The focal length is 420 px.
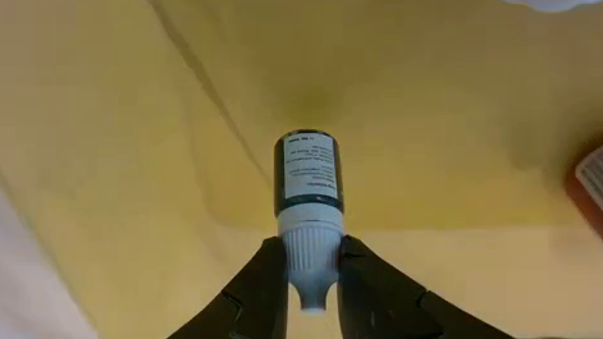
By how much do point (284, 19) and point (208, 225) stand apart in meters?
0.09

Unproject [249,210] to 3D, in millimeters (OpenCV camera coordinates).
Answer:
(-20, 16, 159)

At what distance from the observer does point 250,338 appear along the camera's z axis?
0.06m

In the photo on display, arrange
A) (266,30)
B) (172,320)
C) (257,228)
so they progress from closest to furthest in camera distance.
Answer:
(266,30) → (257,228) → (172,320)

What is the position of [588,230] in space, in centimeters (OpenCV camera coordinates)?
(10.8, 2.3, 16.1)

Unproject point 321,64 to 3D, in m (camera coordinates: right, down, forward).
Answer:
(0.006, -0.031, 0.124)

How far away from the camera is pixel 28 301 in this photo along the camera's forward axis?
19.9cm

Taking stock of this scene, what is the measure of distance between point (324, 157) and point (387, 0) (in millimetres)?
45

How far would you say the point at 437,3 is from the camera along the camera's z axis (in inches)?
4.46

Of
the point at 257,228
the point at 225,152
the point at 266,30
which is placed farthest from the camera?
the point at 257,228

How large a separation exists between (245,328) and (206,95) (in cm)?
8.6

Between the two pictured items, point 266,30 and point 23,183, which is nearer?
point 266,30

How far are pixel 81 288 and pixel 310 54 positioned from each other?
157mm

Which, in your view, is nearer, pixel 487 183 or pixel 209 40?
pixel 209 40

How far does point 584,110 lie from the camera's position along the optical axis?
132 mm

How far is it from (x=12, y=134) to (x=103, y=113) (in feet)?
0.12

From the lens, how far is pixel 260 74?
12.6 cm

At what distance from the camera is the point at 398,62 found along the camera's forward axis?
12.3cm

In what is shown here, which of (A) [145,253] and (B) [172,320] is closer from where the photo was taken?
(A) [145,253]

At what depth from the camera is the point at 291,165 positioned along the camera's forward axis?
0.361 feet

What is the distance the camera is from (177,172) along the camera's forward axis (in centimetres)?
14.8

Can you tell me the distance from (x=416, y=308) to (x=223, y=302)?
1.30 inches

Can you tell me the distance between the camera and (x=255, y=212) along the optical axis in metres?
0.16
